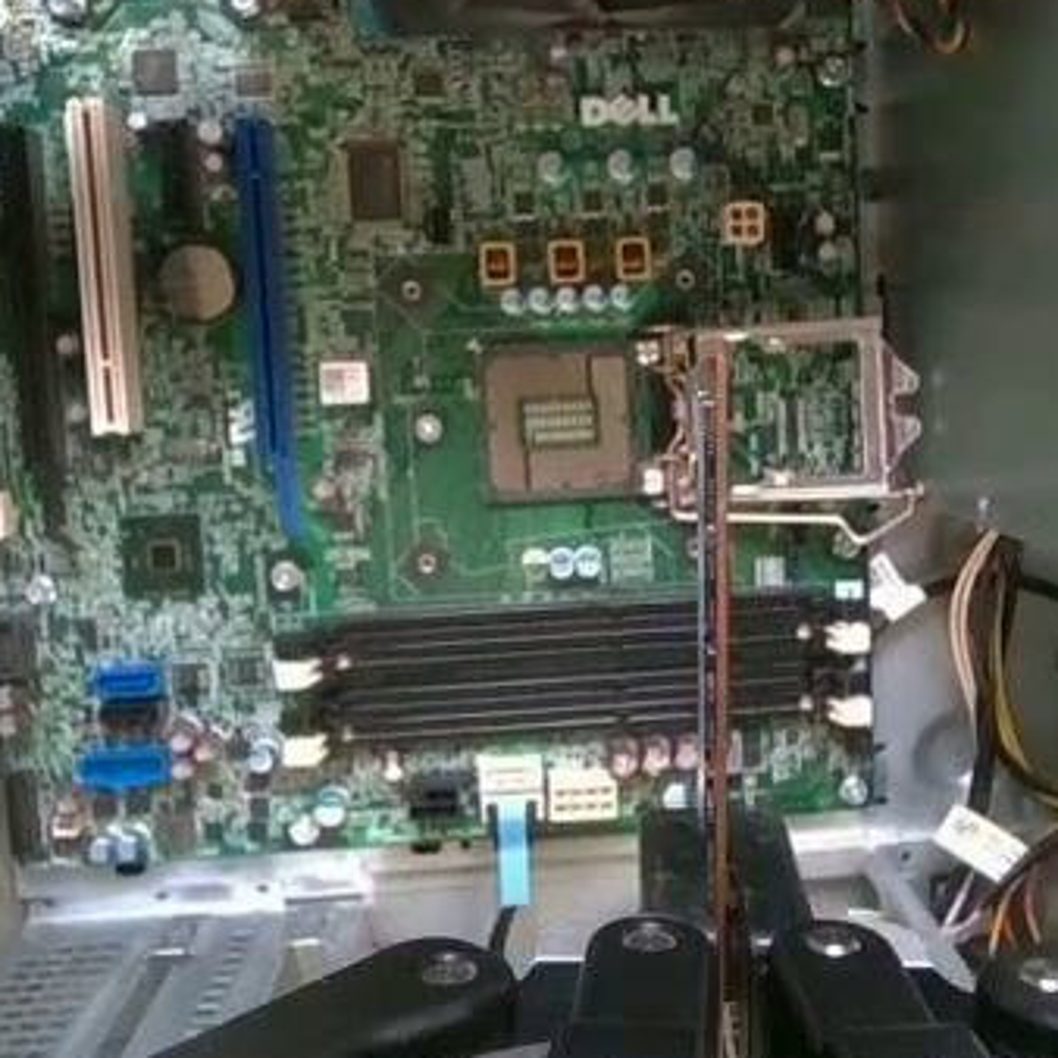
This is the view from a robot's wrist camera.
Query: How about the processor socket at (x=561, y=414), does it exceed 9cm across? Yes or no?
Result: no
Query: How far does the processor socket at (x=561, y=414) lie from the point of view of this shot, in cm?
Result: about 34cm
